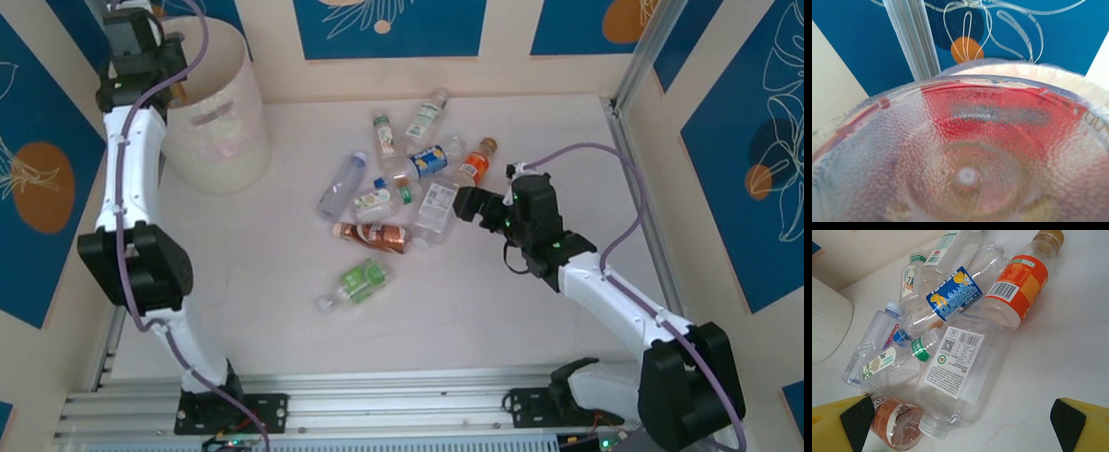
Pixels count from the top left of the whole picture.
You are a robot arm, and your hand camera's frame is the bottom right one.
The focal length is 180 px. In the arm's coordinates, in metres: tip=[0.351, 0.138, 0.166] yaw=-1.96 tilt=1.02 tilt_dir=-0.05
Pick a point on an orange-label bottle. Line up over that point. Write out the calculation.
Orange-label bottle: pixel (1016, 288)
Spot straight below the gripper: (1024, 421)
Gap right in the image ≈ 0.025 m (measured in the arm's xy plane; from this camera angle, the point appears left of the landing spot)
Gap up in the image ≈ 0.143 m
Image right, in the arm's axes = (cos(yaw), sin(yaw)) = (cos(-1.96), sin(-1.96)) = (-0.379, -0.925)
Image up, in the arm's axes = (-sin(yaw), cos(yaw)) = (0.925, -0.379)
Move = gap right · image right + gap up · image up = 0.025 · (-0.379, -0.925) + 0.143 · (0.925, -0.379) = (0.123, -0.077) m
New position = tip + move = (0.351, 0.138) + (0.123, -0.077) = (0.474, 0.061) m
Distance to move = √(0.123² + (-0.077)²) = 0.145 m
Lined up before the move (within 0.02 m)? 0.145 ≥ 0.02, so no
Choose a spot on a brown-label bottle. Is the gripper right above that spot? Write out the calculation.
Brown-label bottle: pixel (898, 422)
Spot straight below the gripper: (1024, 421)
Gap right in the image ≈ -0.142 m
Gap up in the image ≈ -0.002 m
Image right, in the arm's axes = (cos(yaw), sin(yaw)) = (cos(-1.96), sin(-1.96)) = (-0.379, -0.925)
Image up, in the arm's axes = (-sin(yaw), cos(yaw)) = (0.925, -0.379)
Move = gap right · image right + gap up · image up = -0.142 · (-0.379, -0.925) + (-0.002) · (0.925, -0.379) = (0.052, 0.132) m
New position = tip + move = (0.351, 0.138) + (0.052, 0.132) = (0.403, 0.270) m
Distance to move = √(0.052² + 0.132²) = 0.142 m
Lined up (within 0.02 m)? 0.142 ≥ 0.02, so no
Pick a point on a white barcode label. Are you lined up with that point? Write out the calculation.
White barcode label: pixel (956, 373)
Spot straight below the gripper: (1024, 421)
Gap right in the image ≈ -0.064 m
Gap up in the image ≈ 0.053 m
Image right, in the arm's axes = (cos(yaw), sin(yaw)) = (cos(-1.96), sin(-1.96)) = (-0.379, -0.925)
Image up, in the arm's axes = (-sin(yaw), cos(yaw)) = (0.925, -0.379)
Move = gap right · image right + gap up · image up = -0.064 · (-0.379, -0.925) + 0.053 · (0.925, -0.379) = (0.073, 0.039) m
New position = tip + move = (0.351, 0.138) + (0.073, 0.039) = (0.424, 0.177) m
Distance to move = √(0.073² + 0.039²) = 0.083 m
Lined up (within 0.02 m)? 0.083 ≥ 0.02, so no
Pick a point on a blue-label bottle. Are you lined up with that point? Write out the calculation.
Blue-label bottle: pixel (953, 292)
Spot straight below the gripper: (1024, 421)
Gap right in the image ≈ -0.067 m
Gap up in the image ≈ 0.180 m
Image right, in the arm's axes = (cos(yaw), sin(yaw)) = (cos(-1.96), sin(-1.96)) = (-0.379, -0.925)
Image up, in the arm's axes = (-sin(yaw), cos(yaw)) = (0.925, -0.379)
Move = gap right · image right + gap up · image up = -0.067 · (-0.379, -0.925) + 0.180 · (0.925, -0.379) = (0.192, -0.006) m
New position = tip + move = (0.351, 0.138) + (0.192, -0.006) = (0.543, 0.132) m
Distance to move = √(0.192² + (-0.006)²) = 0.192 m
Lined up (within 0.02 m)? 0.192 ≥ 0.02, so no
